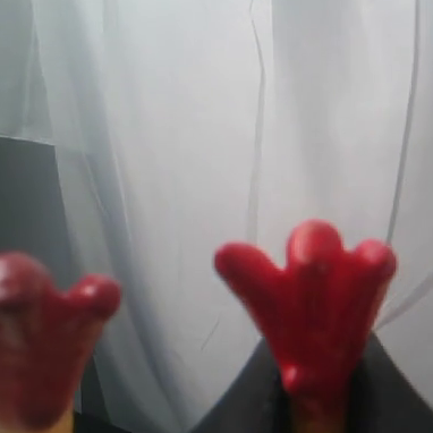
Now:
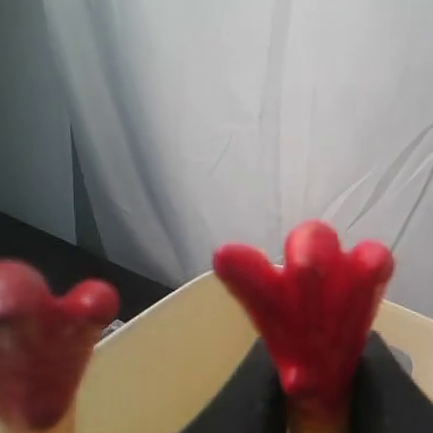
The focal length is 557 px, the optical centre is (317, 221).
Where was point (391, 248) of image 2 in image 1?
hidden
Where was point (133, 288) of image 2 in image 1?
out of view
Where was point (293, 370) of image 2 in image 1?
moved
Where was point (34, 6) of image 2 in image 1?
[57, 218]
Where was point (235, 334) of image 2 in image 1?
out of view
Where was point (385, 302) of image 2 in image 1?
out of view
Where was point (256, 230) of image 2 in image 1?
hidden
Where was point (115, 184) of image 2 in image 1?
[120, 356]
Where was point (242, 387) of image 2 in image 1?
on the gripper
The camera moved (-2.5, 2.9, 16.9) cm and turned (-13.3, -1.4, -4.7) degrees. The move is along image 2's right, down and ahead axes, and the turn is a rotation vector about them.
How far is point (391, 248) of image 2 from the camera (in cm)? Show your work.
Match in image 1: hidden, so can't triangulate
Depth ≈ 48.8 cm
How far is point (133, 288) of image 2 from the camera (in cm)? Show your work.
Match in image 1: out of view, so can't triangulate
Depth ≈ 84.2 cm
